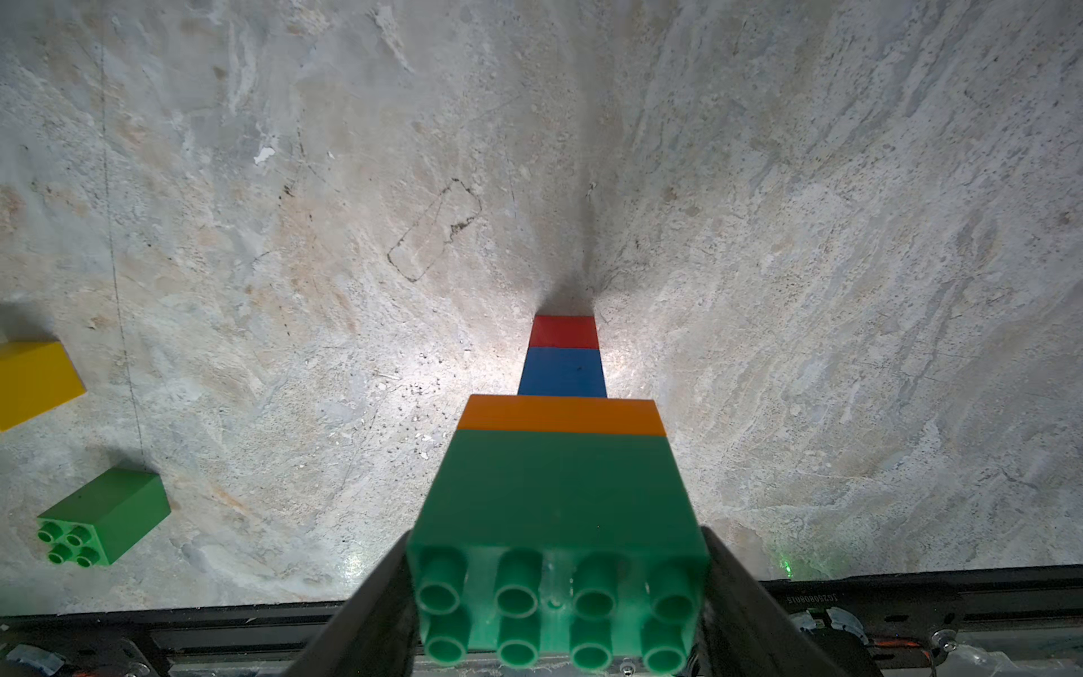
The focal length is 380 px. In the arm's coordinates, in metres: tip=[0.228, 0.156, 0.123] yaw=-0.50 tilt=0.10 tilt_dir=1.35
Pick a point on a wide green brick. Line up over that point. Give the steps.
Wide green brick: pixel (560, 497)
Going straight down, the gripper lands at: (553, 551)
Gap right in the picture ≈ 0.002 m
Gap up in the picture ≈ 0.017 m
Picture right, in the arm's axes = (cos(yaw), sin(yaw)) = (cos(-0.50), sin(-0.50)) = (0.878, -0.479)
Picture up, in the arm's axes = (-sin(yaw), cos(yaw)) = (0.479, 0.878)
Move = gap right × picture right + gap up × picture up = 0.002 × (0.878, -0.479) + 0.017 × (0.479, 0.878) = (0.010, 0.014) m
Target = tip + move = (0.228, 0.156) + (0.010, 0.014) = (0.238, 0.170) m
Length of the move = √(0.010² + 0.014²) = 0.017 m
Lined up before the move (within 0.02 m)? 0.017 < 0.02, so yes
